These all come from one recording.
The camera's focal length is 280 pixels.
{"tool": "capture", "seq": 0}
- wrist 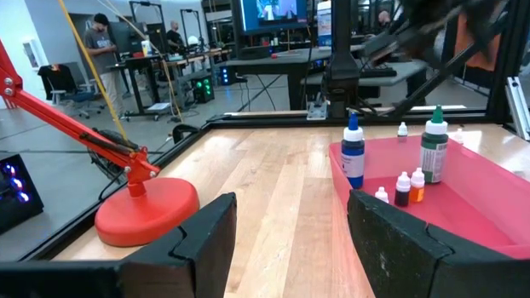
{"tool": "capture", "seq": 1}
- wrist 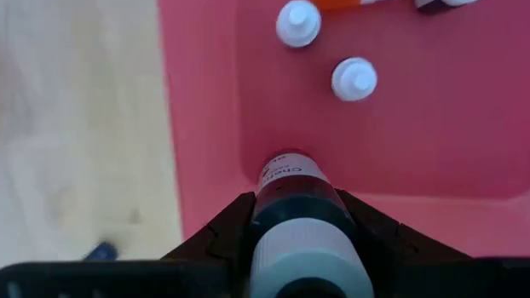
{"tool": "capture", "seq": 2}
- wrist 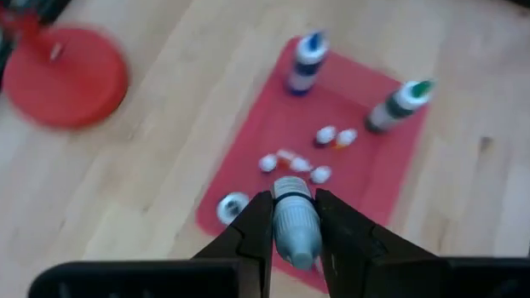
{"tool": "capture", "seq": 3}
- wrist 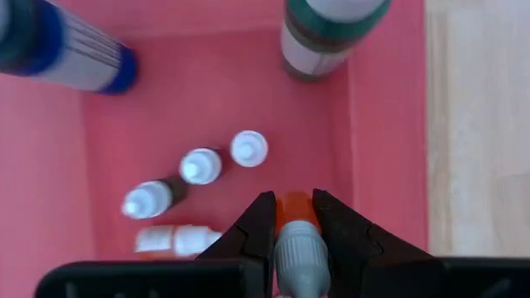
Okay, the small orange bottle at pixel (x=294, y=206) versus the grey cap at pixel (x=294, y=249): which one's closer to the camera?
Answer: I'd say the grey cap.
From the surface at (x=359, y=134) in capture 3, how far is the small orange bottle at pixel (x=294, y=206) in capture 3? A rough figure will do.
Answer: Straight line: 0.10 m.
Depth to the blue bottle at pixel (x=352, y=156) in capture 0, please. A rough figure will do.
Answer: Close to 0.41 m.
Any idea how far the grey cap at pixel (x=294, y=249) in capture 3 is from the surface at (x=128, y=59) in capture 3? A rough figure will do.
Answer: It comes to 0.15 m.
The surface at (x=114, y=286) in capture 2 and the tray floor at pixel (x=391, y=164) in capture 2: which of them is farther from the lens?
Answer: The tray floor at pixel (x=391, y=164) in capture 2 is further.
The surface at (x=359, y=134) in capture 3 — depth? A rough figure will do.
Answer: 0.17 m, roughly.
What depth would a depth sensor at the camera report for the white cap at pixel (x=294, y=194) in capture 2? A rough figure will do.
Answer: Approximately 0.10 m.
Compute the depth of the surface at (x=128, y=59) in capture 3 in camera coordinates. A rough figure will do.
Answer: I'd say 0.16 m.
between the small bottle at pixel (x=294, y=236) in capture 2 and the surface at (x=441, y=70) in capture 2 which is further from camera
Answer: Probably the surface at (x=441, y=70) in capture 2.
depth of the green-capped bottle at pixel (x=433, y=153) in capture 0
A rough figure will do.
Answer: The green-capped bottle at pixel (x=433, y=153) in capture 0 sits about 0.40 m away.
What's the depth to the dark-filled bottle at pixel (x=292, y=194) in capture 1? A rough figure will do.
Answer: The dark-filled bottle at pixel (x=292, y=194) in capture 1 sits about 0.08 m away.
